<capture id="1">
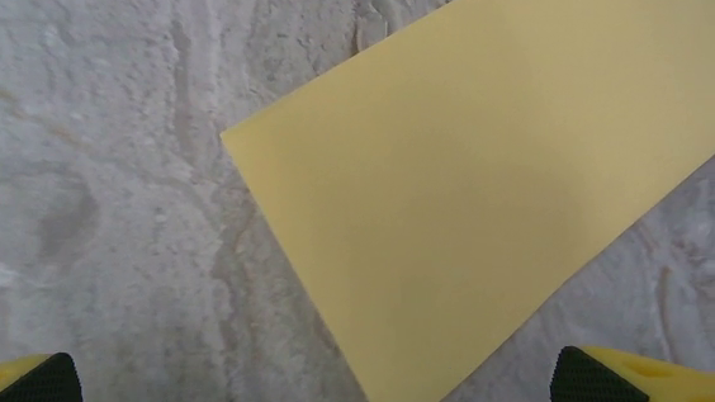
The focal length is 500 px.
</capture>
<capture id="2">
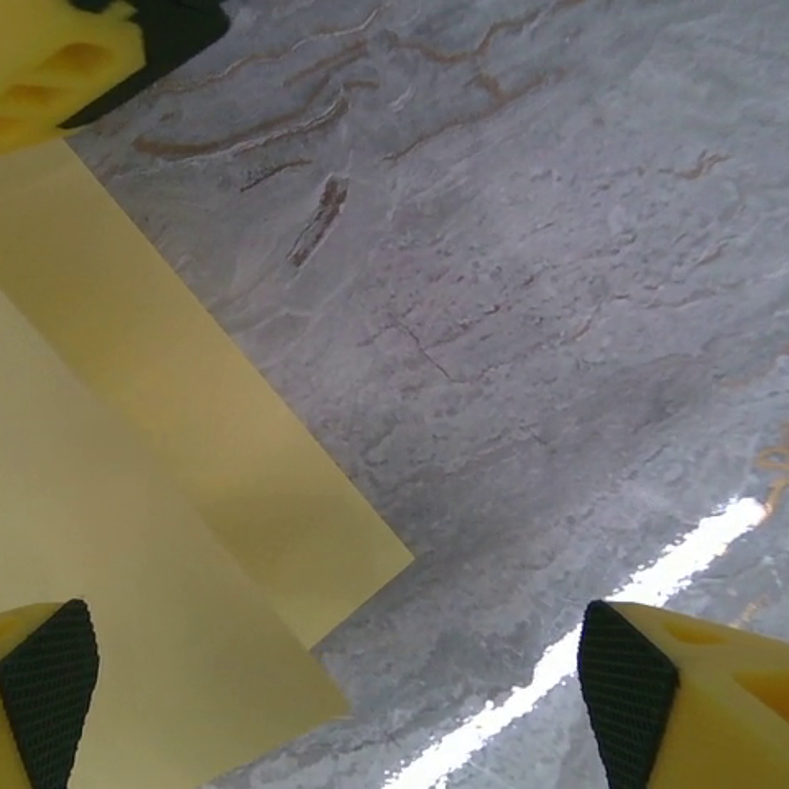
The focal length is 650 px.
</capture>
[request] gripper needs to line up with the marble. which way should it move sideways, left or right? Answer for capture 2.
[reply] Right.
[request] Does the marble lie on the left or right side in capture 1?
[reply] Left.
